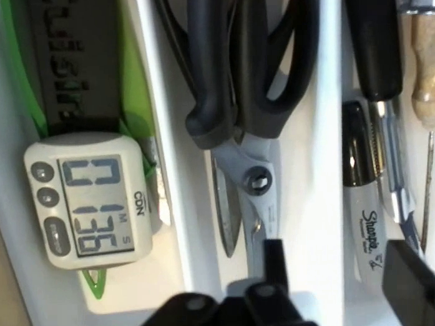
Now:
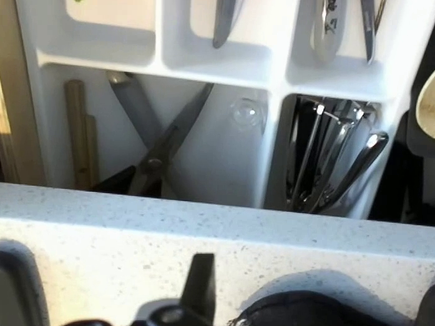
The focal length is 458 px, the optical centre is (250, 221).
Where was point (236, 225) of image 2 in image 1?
out of view
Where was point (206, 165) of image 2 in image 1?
out of view
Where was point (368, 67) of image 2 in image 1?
hidden
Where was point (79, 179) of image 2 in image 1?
out of view
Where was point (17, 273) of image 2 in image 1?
out of view
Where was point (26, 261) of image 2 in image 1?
out of view
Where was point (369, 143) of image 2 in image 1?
out of view
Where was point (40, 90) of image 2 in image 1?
out of view
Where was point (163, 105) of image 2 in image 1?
out of view
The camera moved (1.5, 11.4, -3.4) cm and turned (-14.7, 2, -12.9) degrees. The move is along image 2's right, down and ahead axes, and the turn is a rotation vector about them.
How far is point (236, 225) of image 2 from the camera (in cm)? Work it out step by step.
In image 1: out of view, so can't triangulate
Depth ≈ 30.9 cm
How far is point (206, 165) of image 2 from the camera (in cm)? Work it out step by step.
In image 1: out of view, so can't triangulate
Depth ≈ 43.2 cm
